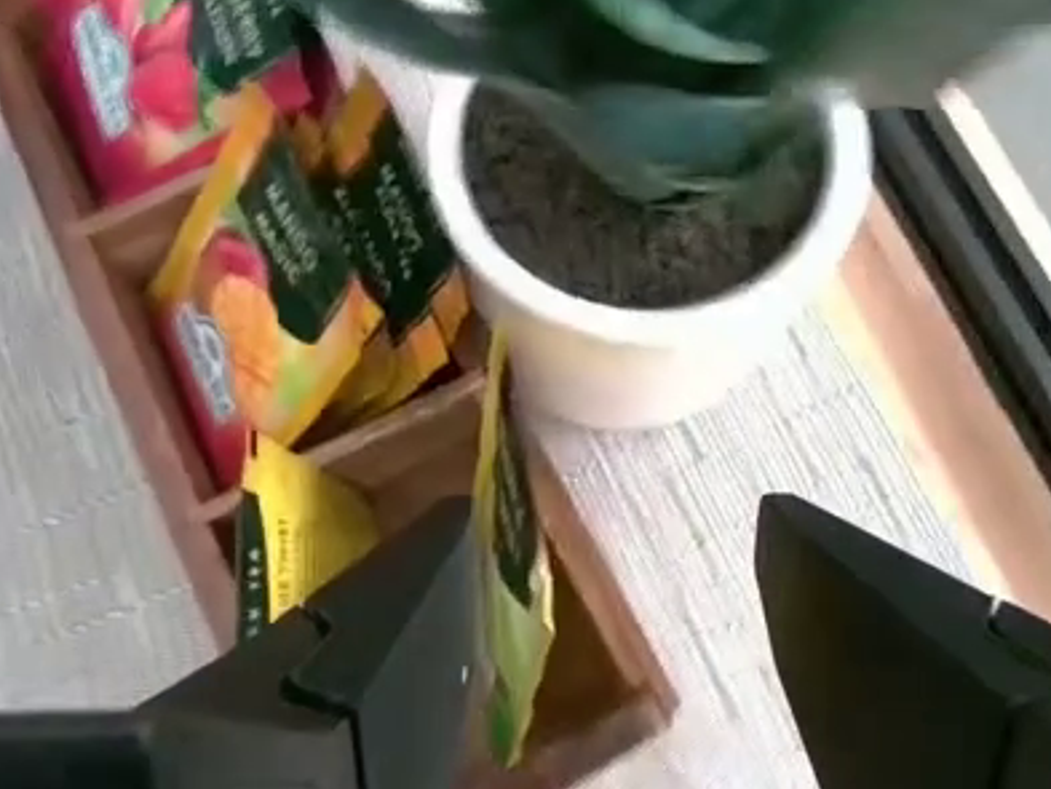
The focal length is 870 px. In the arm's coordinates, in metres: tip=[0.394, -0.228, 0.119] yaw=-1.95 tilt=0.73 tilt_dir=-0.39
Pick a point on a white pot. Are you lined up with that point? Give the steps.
White pot: at (643, 274)
Going straight down, the gripper lands at: (599, 600)
Gap right in the image ≈ 0.009 m
Gap up in the image ≈ 0.062 m
Image right, in the arm's axes = (cos(yaw), sin(yaw)) = (cos(-1.95), sin(-1.95)) = (-0.370, -0.929)
Image up, in the arm's axes = (-sin(yaw), cos(yaw)) = (0.929, -0.370)
Move = gap right * image right + gap up * image up = 0.009 * (-0.370, -0.929) + 0.062 * (0.929, -0.370) = (0.054, -0.031) m
New position = tip + move = (0.394, -0.228) + (0.054, -0.031) = (0.448, -0.259) m
Distance to move = sqrt(0.054^2 + (-0.031)^2) = 0.062 m
Lined up (within 0.02 m)? 0.062 >= 0.02, so no
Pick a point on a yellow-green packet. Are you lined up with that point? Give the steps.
Yellow-green packet: at (514, 568)
Going straight down, the gripper lands at: (599, 600)
Gap right in the image ≈ -0.017 m
Gap up in the image ≈ 0.001 m
Image right, in the arm's axes = (cos(yaw), sin(yaw)) = (cos(-1.95), sin(-1.95)) = (-0.370, -0.929)
Image up, in the arm's axes = (-sin(yaw), cos(yaw)) = (0.929, -0.370)
Move = gap right * image right + gap up * image up = -0.017 * (-0.370, -0.929) + 0.001 * (0.929, -0.370) = (0.007, 0.015) m
New position = tip + move = (0.394, -0.228) + (0.007, 0.015) = (0.401, -0.213) m
Distance to move = sqrt(0.007^2 + 0.015^2) = 0.017 m
Lined up (within 0.02 m)? 0.017 < 0.02, so yes
